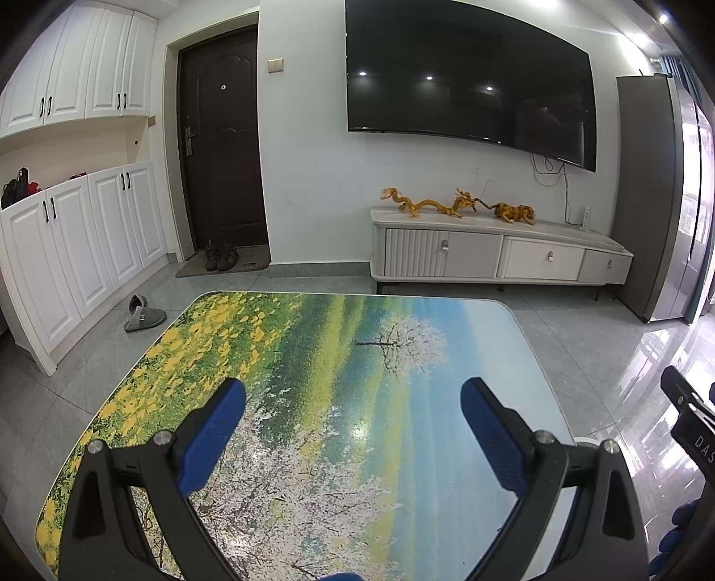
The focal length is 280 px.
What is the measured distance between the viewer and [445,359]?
1.077 ft

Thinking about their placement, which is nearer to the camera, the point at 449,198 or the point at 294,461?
the point at 294,461

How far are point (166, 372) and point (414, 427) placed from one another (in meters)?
0.33

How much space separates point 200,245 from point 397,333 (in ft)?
7.84

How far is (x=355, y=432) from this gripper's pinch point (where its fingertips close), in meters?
0.15

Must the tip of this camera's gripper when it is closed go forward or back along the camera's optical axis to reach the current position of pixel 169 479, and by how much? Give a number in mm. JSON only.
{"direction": "back", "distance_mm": 86}

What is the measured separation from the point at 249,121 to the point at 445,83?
1456 mm

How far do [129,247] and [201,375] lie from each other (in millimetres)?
1922

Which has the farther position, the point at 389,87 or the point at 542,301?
the point at 542,301

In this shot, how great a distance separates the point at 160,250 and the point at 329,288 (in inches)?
61.85

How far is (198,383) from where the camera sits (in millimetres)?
297

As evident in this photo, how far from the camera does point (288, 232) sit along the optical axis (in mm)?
1500

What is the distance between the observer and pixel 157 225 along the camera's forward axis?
1.79 m

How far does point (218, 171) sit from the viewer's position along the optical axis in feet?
6.10

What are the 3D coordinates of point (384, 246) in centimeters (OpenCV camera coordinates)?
(13.4, -24.3, 120.1)

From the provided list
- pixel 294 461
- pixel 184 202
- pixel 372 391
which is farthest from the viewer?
pixel 184 202

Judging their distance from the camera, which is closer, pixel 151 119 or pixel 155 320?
pixel 155 320

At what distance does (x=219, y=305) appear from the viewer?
45.9cm

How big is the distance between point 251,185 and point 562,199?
2.23 m

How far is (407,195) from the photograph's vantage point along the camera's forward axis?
135.0 centimetres

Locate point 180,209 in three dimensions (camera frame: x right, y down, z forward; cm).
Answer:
(-147.2, -78.3, 190.1)

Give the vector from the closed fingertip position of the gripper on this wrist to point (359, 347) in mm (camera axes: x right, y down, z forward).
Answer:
(8, 25, 226)

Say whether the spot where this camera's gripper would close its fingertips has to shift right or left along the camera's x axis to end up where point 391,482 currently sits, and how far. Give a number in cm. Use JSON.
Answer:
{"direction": "right", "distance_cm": 3.2}

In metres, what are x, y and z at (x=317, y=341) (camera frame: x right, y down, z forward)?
(-0.050, 0.055, 0.369)

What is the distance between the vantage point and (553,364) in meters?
0.89

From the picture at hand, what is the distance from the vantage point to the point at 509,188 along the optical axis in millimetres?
1281

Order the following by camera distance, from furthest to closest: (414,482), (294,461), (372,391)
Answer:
(372,391), (294,461), (414,482)
